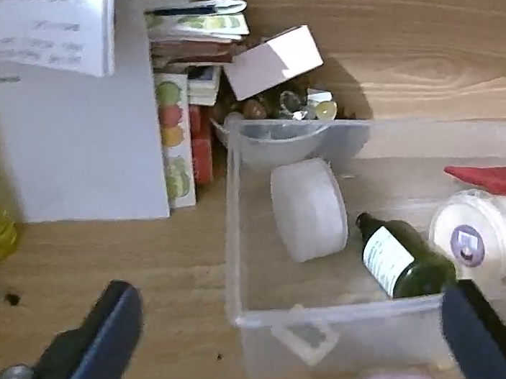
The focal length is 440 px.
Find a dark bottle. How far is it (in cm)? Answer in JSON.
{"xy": [407, 267], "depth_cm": 23.8}
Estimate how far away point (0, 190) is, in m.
0.286
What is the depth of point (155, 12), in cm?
28.6
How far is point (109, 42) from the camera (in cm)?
19.5
